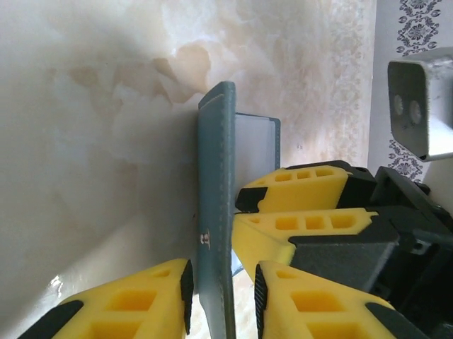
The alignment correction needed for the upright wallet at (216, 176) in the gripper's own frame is 3 mm to the left and 26 mm up.
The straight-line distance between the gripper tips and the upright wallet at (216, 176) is 33 mm.
